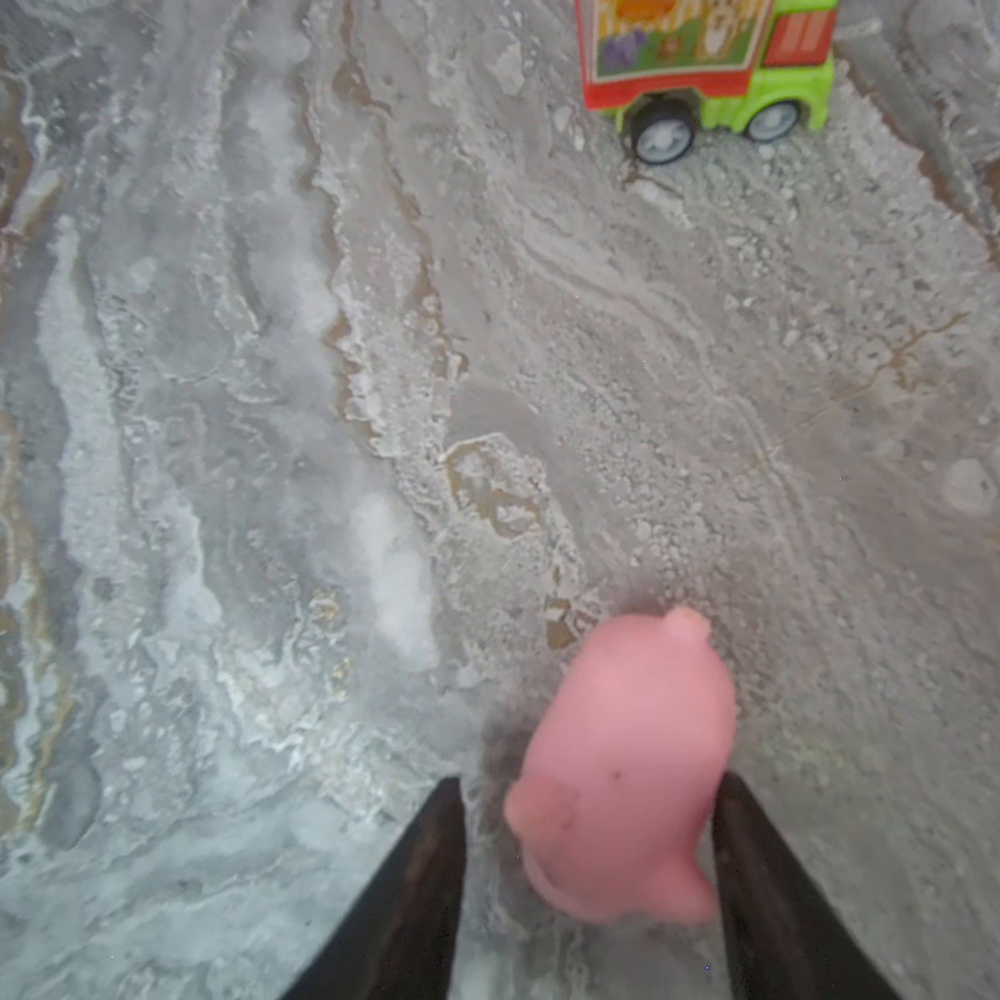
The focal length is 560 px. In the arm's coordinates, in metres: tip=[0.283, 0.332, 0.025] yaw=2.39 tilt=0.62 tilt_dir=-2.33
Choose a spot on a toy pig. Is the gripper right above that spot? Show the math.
Toy pig: pixel (611, 797)
Spot straight below the gripper: (585, 811)
Gap right in the image ≈ 0.004 m
Gap up in the image ≈ 0.006 m
Image right, in the arm's axes = (cos(yaw), sin(yaw)) = (cos(2.39), sin(2.39)) = (-0.731, 0.683)
Image up, in the arm's axes = (-sin(yaw), cos(yaw)) = (-0.683, -0.731)
Move = gap right × image right + gap up × image up = 0.004 × (-0.731, 0.683) + 0.006 × (-0.683, -0.731) = (-0.007, -0.002) m
Goal = tip + move = (0.283, 0.332) + (-0.007, -0.002) = (0.276, 0.330) m
Length of the move = √((-0.007)² + (-0.002)²) = 0.007 m
Lined up (within 0.02 m)? 0.007 < 0.02, so yes
